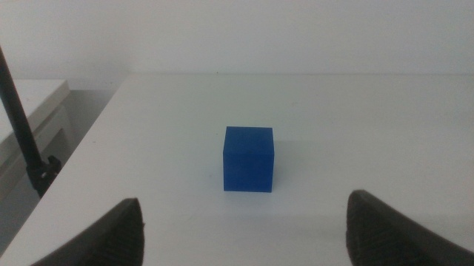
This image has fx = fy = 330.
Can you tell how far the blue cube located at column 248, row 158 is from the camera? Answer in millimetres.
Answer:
About 327 millimetres from the camera.
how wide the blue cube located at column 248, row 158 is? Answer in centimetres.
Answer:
Roughly 4.9 centimetres.
